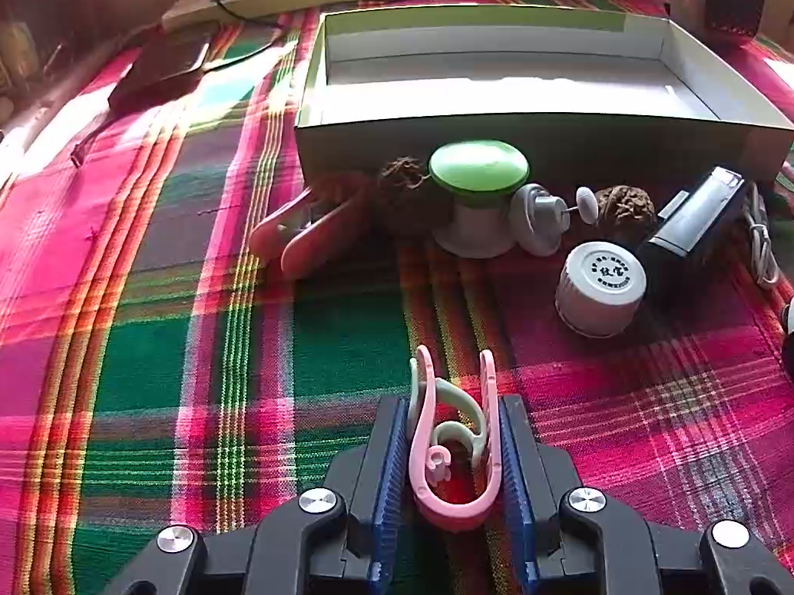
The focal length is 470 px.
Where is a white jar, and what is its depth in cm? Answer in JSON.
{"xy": [600, 289], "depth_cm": 13.7}
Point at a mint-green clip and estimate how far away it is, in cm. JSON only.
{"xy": [461, 397], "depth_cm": 11.8}
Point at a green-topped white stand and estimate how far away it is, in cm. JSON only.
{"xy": [478, 172], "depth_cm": 15.2}
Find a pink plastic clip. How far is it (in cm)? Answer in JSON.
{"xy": [449, 507], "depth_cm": 9.8}
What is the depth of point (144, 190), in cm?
19.8
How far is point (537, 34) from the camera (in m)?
0.278
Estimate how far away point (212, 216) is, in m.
0.185
